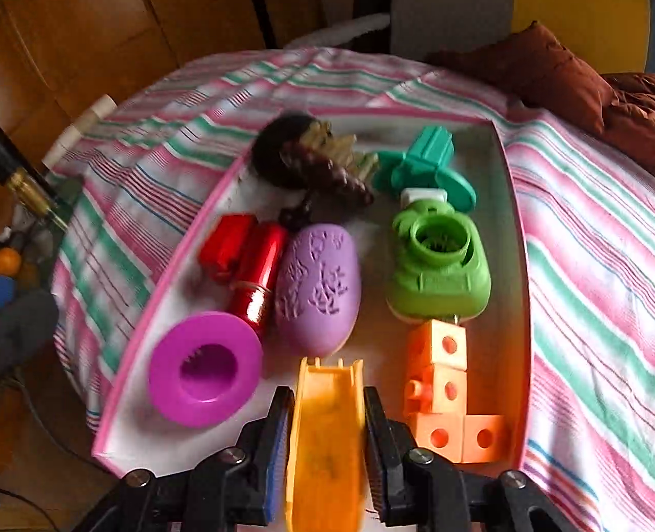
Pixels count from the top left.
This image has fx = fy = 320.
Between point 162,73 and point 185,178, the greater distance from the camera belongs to point 162,73.
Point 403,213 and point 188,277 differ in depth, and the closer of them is point 403,213.
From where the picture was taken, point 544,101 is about 26.6 centimetres away.
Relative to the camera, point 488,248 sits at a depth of 17.1 centimetres.
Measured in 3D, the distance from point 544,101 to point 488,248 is 26.4 centimetres.
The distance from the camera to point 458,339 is 12.5 centimetres.
